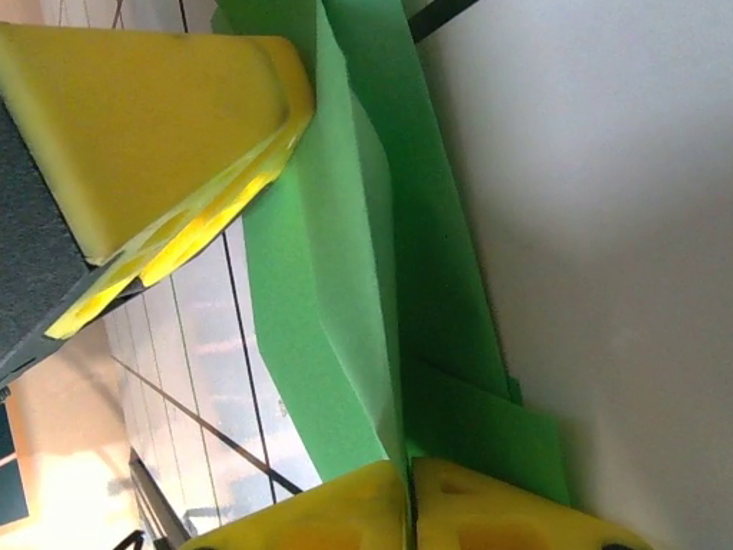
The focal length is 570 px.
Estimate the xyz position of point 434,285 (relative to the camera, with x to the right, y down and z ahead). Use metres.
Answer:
(0.011, 0.002, 0.091)

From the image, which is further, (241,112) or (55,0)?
(55,0)

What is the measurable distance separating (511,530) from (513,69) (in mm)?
58

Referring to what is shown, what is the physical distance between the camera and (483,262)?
8.2 centimetres

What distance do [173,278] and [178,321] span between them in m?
0.025

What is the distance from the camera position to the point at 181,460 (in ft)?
1.158

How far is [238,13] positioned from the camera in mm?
125

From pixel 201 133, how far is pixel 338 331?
45 mm

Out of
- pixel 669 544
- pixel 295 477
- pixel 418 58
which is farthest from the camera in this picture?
pixel 295 477

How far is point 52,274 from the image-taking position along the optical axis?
0.273 ft

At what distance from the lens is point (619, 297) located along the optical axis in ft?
0.205

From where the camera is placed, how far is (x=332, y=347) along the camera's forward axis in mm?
120

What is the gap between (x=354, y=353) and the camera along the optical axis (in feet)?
0.353

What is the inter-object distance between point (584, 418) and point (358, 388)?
1.99 inches

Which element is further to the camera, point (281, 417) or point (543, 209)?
point (281, 417)

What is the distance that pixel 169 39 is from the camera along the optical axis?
86 millimetres

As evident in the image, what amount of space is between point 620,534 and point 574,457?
0.036ft

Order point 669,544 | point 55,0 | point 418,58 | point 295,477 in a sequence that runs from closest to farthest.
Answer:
point 669,544
point 418,58
point 295,477
point 55,0

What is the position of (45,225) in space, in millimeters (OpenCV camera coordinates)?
(-45, -7, 81)

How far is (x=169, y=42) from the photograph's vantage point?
0.084 m

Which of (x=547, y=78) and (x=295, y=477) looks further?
(x=295, y=477)

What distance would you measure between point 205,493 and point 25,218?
0.839ft

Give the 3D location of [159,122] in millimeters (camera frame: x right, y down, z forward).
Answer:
(-30, -22, 83)
